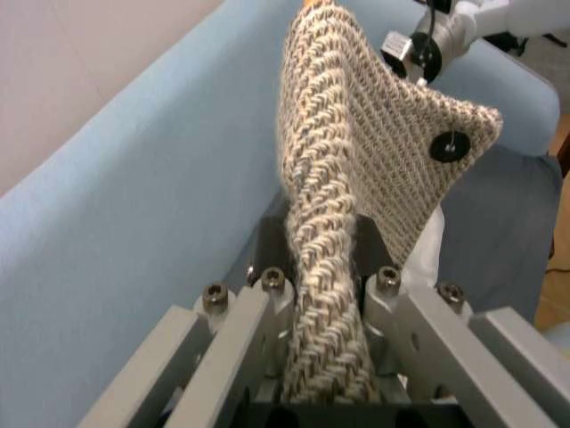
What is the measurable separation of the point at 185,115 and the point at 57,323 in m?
0.37

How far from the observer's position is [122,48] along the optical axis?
1.994 feet

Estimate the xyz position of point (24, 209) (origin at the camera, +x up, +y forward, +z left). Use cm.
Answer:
(0.8, 45.5, 40.9)

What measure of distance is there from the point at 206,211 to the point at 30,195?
0.33 metres

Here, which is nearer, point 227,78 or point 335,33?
point 335,33

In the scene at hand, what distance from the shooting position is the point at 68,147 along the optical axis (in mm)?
511

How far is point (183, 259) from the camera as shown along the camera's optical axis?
689mm

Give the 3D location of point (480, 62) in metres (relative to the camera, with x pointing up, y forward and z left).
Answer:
(0.248, 0.614, -0.429)

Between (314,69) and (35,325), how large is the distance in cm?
58.0

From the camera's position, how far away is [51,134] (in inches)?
21.67

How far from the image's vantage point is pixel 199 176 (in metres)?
0.67

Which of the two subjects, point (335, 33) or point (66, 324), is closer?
point (335, 33)

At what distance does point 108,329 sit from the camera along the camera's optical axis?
57.9 centimetres

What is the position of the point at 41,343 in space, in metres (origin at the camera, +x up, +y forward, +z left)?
(-0.163, 0.488, 0.410)

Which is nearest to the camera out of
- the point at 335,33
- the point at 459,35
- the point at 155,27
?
the point at 335,33

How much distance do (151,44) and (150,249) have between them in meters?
0.35

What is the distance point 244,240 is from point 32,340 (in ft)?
1.62

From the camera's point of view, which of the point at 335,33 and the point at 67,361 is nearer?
the point at 335,33

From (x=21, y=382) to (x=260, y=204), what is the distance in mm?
586

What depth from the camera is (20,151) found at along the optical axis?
521 millimetres

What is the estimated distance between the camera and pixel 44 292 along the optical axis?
474mm

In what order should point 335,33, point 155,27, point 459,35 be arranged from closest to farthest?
point 335,33
point 459,35
point 155,27

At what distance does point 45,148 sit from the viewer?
1.809 feet
